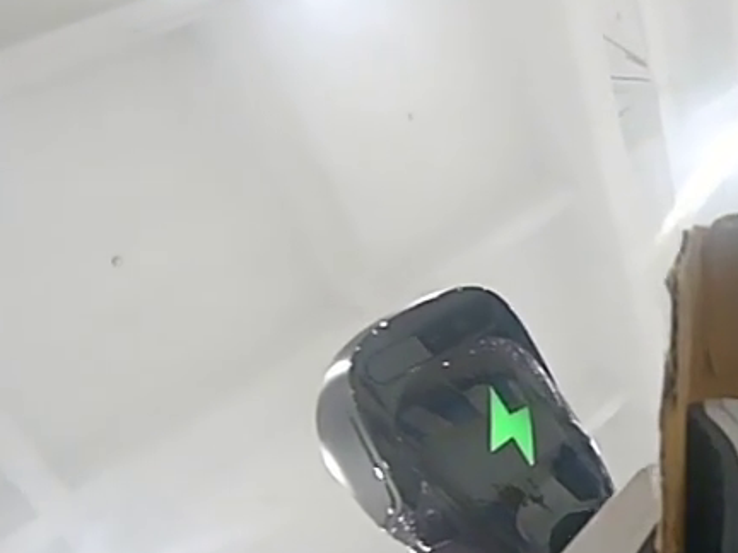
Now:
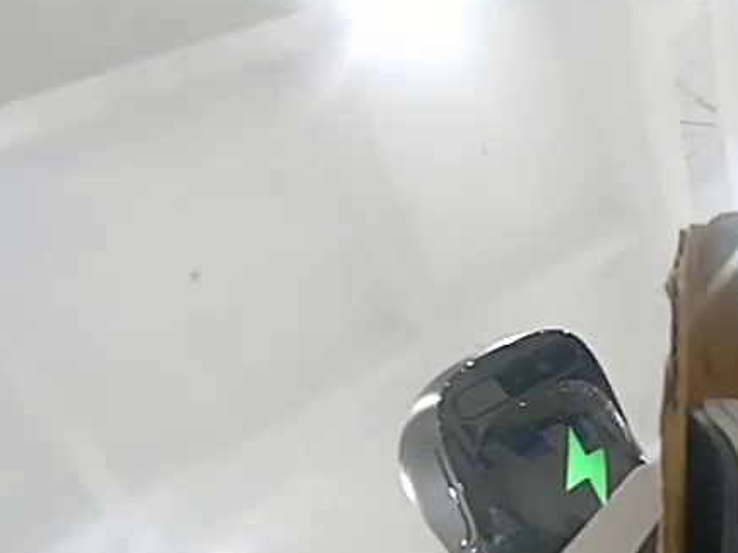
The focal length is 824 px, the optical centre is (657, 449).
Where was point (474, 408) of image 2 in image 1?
[387, 372]
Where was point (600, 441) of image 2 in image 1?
[525, 401]
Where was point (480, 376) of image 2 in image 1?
[394, 337]
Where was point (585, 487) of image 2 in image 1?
[510, 447]
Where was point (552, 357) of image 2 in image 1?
[470, 315]
